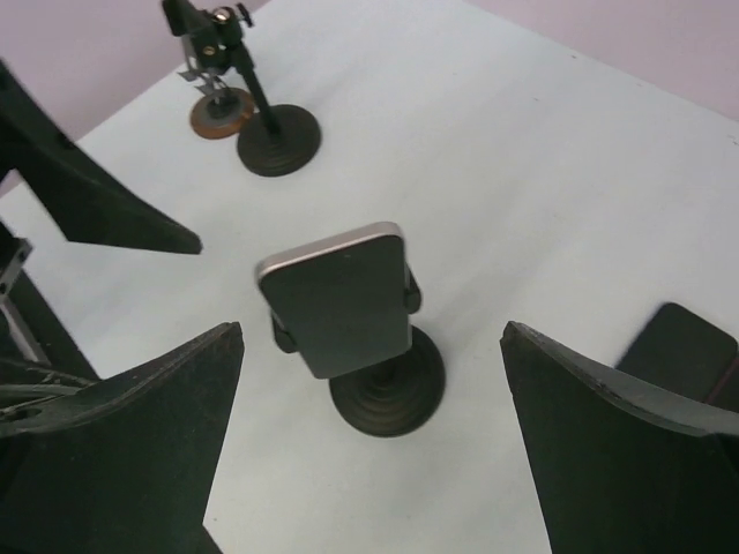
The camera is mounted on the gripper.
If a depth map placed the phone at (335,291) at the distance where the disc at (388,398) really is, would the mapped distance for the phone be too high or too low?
Too high
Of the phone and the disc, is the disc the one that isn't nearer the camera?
Yes
